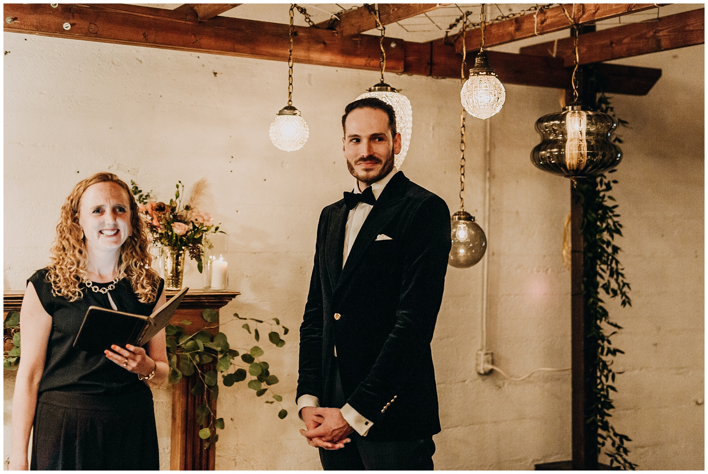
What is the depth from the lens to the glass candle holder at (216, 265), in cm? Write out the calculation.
Edges: (215, 233), (215, 291)
Real size across the view ≈ 27.8 cm
Size in the image = 291 - 233 = 58 px
Focal length ≈ 630 px
Depth = focal length × real size / size in the image = 630 × 27.8 / 58 = 302.0 cm
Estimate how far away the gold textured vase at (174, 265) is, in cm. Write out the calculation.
Edges: (173, 246), (172, 290)
Real size across the view ≈ 20.2 cm
Size in the image = √((173 - 172)² + (290 - 246)²) = 44 px
Depth = focal length × real size / size in the image = 630 × 20.2 / 44 = 289.2 cm
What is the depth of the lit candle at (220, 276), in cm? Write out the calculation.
Edges: (221, 258), (220, 290)
Real size across the view ≈ 15.5 cm
Size in the image = √((221 - 220)² + (290 - 258)²) = 32 px
Depth = focal length × real size / size in the image = 630 × 15.5 / 32 = 305.2 cm
